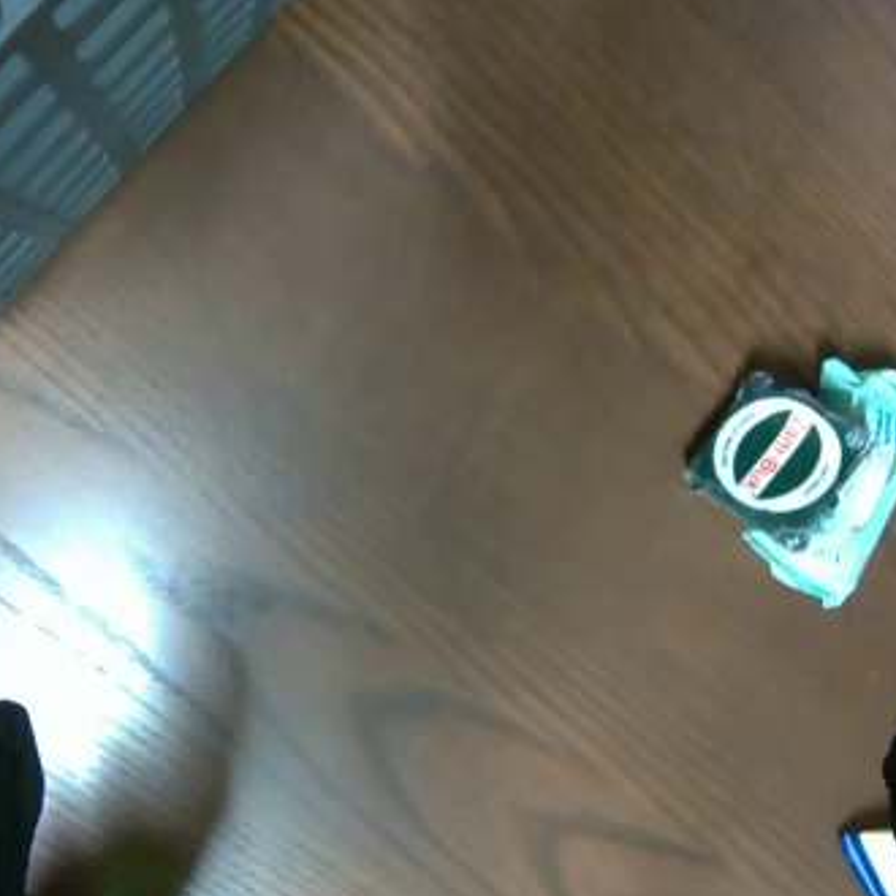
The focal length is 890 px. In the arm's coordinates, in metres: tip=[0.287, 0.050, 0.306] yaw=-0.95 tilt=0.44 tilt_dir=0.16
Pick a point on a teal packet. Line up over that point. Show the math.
Teal packet: at (805, 460)
Going straight down, the gripper lands at: (311, 472)
Error right in the image ≈ 0.225 m
Error up in the image ≈ 0.009 m
Image right, in the arm's axes = (cos(yaw), sin(yaw)) = (cos(-0.95), sin(-0.95)) = (0.582, -0.813)
Image up, in the arm's axes = (-sin(yaw), cos(yaw)) = (0.813, 0.582)
Move = error right · image right + error up · image up = 0.225 · (0.582, -0.813) + 0.009 · (0.813, 0.582) = (0.138, -0.178) m
New position = tip + move = (0.287, 0.050) + (0.138, -0.178) = (0.425, -0.128) m
Distance to move = √(0.138² + (-0.178)²) = 0.225 m
Lined up to begin with (within 0.02 m)? 0.225 ≥ 0.02, so no
